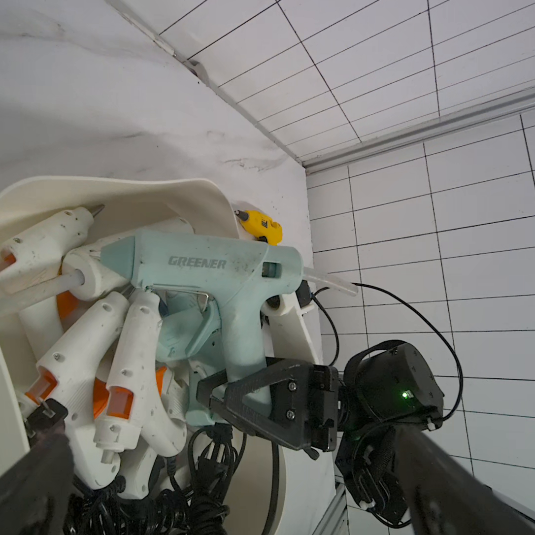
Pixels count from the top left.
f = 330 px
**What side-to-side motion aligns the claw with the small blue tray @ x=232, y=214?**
small blue tray not found

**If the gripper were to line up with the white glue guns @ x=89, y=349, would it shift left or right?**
left

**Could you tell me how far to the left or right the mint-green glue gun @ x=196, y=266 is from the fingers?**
0.7 in left

